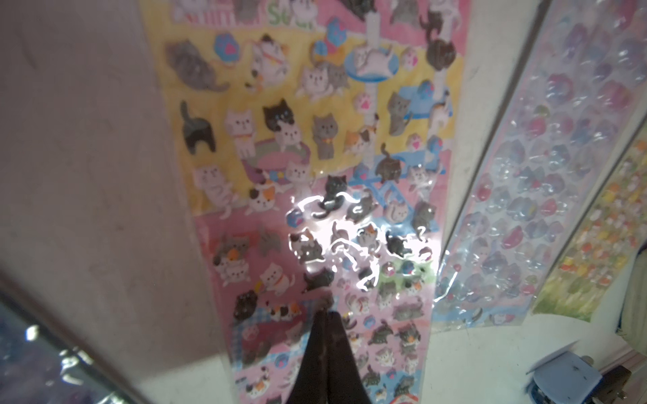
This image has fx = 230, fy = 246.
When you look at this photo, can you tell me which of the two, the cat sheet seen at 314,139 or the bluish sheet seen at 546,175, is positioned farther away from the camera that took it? bluish sheet
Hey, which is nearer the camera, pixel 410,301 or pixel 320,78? pixel 320,78
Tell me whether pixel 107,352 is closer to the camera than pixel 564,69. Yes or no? Yes.
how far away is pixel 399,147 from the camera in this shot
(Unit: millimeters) 85
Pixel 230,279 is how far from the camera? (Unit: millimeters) 80
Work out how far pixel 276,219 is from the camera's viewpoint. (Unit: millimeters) 78
